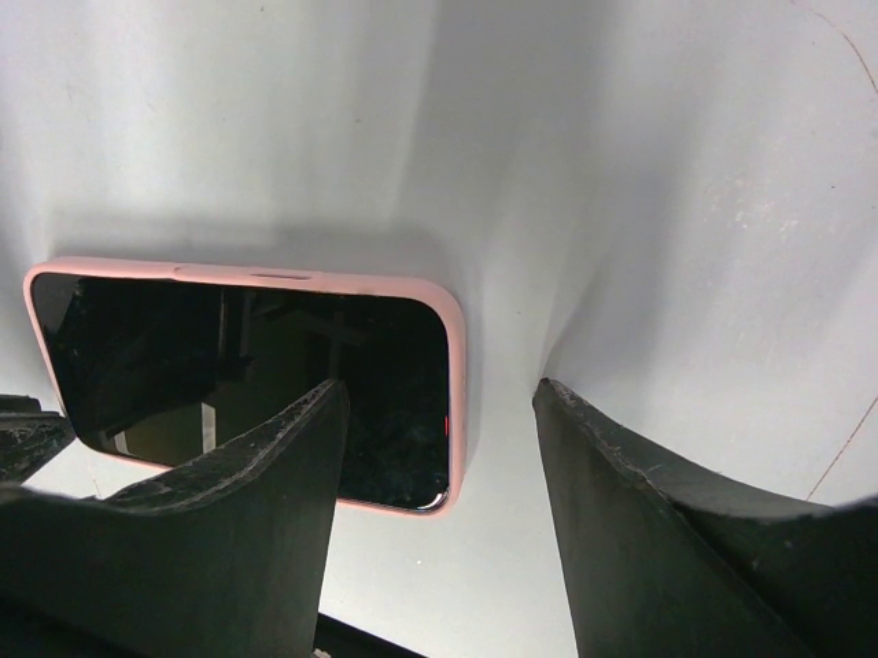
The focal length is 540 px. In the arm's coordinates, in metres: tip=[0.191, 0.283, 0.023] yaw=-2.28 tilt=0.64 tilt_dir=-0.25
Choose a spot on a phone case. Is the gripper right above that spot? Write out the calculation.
Phone case: at (428, 294)
Going straight down, the gripper lands at: (442, 392)
Offset right in the image ≈ -0.005 m
Offset up in the image ≈ 0.027 m
Image right, in the arm's axes = (cos(yaw), sin(yaw)) = (cos(-2.28), sin(-2.28)) = (-0.651, -0.759)
Image up, in the arm's axes = (-sin(yaw), cos(yaw)) = (0.759, -0.651)
Move = offset right · image right + offset up · image up = -0.005 · (-0.651, -0.759) + 0.027 · (0.759, -0.651) = (0.024, -0.014) m
Goal = tip + move = (0.191, 0.283) + (0.024, -0.014) = (0.215, 0.269) m
Distance to move = √(0.024² + (-0.014)²) = 0.028 m
Lined up (within 0.02 m)? 0.028 ≥ 0.02, so no
